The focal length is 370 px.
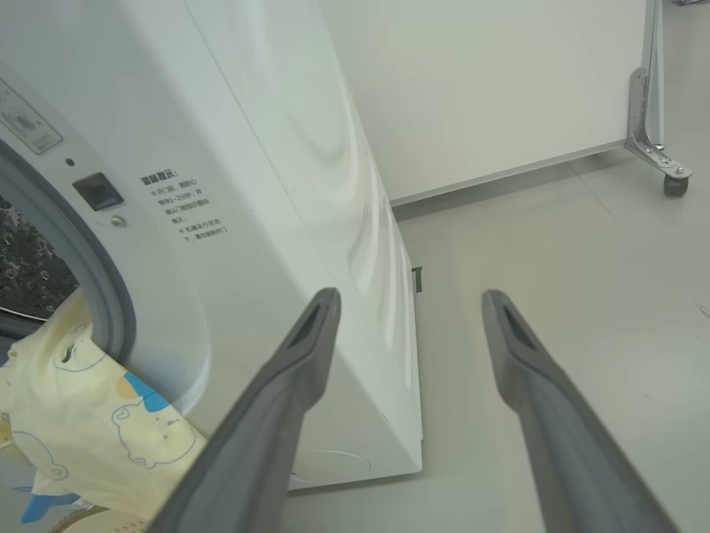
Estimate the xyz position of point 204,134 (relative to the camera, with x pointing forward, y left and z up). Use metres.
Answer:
(0.189, 0.075, 0.066)

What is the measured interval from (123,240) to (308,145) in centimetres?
15.4

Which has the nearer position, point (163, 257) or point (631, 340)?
point (163, 257)

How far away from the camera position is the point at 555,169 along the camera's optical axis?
86.7 centimetres

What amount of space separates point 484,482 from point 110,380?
0.402 m

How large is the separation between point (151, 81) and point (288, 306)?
14.7cm

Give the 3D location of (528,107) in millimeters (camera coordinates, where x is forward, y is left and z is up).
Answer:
(710, -353, 326)

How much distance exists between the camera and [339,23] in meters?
0.638

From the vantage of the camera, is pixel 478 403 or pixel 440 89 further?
pixel 440 89

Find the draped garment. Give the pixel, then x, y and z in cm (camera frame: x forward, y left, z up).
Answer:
[86, 423], at (31.5, 21.9, -12.8)

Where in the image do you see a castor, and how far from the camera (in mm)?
[674,181], 633 mm

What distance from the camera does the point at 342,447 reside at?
15.40 inches

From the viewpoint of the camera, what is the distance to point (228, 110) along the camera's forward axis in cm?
20.9

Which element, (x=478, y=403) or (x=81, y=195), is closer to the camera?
(x=81, y=195)

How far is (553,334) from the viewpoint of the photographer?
52.9cm

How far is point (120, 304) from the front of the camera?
28.9 cm

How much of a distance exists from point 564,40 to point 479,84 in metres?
0.172

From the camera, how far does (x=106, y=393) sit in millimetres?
318

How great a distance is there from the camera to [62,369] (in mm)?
322
